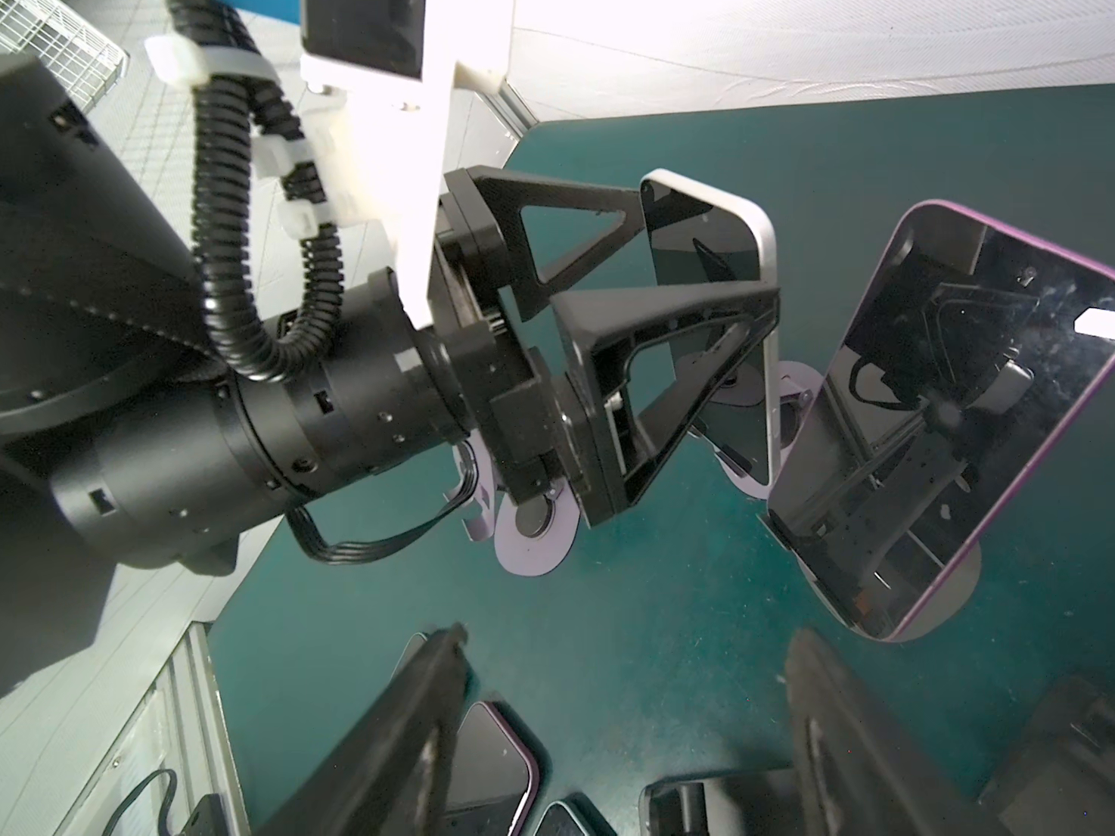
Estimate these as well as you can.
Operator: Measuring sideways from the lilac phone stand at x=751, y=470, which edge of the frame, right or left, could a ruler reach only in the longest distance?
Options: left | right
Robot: left
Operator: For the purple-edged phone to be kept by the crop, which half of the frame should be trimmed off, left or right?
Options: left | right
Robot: left
